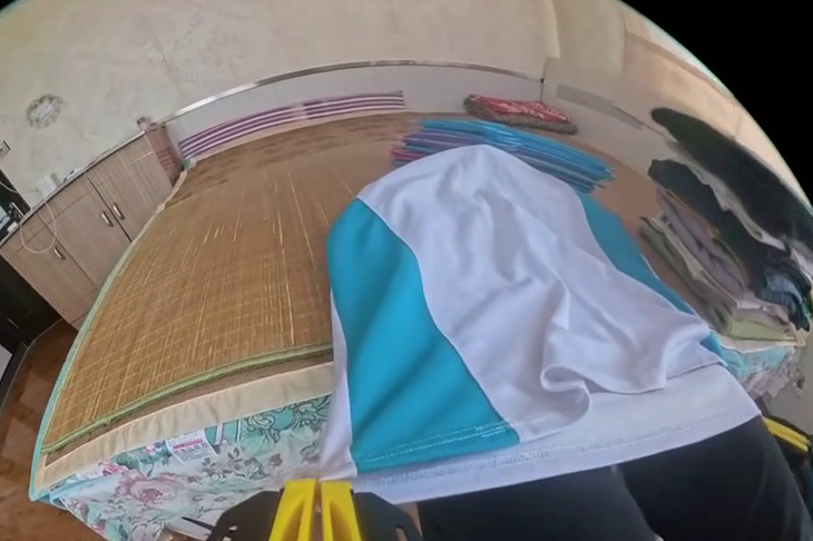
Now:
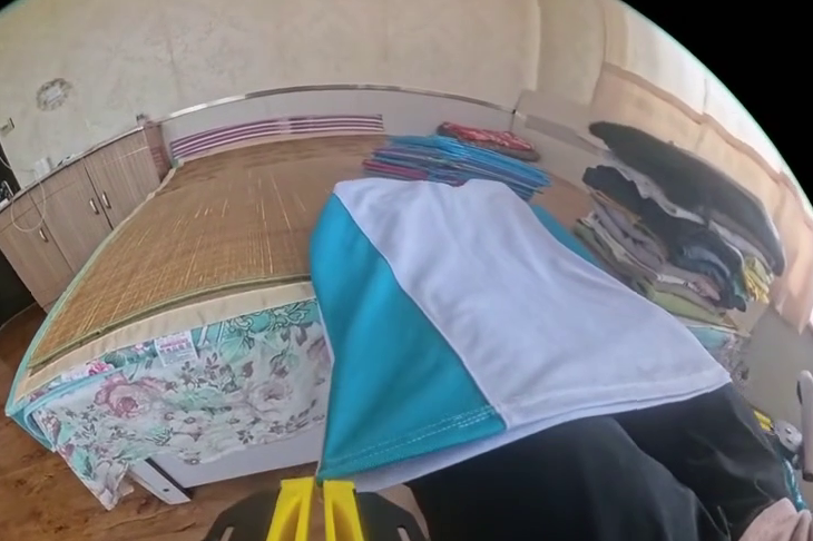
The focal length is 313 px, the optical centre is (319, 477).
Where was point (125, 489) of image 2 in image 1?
[164, 540]
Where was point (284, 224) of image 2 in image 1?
[305, 253]
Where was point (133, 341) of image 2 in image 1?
[142, 441]
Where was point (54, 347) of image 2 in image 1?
[64, 432]
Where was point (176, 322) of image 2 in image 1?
[187, 419]
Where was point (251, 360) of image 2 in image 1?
[278, 452]
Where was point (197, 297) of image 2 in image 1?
[207, 384]
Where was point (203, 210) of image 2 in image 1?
[213, 231]
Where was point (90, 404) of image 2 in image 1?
[112, 495]
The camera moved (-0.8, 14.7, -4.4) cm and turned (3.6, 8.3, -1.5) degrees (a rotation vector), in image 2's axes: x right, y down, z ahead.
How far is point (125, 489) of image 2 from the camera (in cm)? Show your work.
Same point in image 1: (164, 540)
Lens distortion: too large to triangulate
Depth: about 64.0 cm
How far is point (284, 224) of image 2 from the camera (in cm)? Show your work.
Same point in image 1: (305, 253)
Lens distortion: too large to triangulate
Depth: about 45.7 cm
